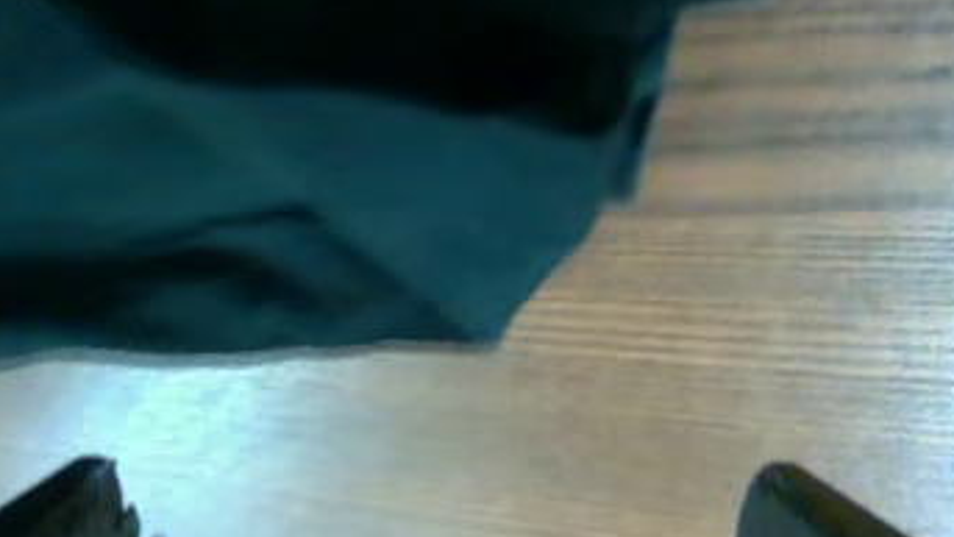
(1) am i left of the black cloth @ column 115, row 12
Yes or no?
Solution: no
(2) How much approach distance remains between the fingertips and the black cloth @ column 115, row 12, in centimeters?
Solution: 8.3 centimeters
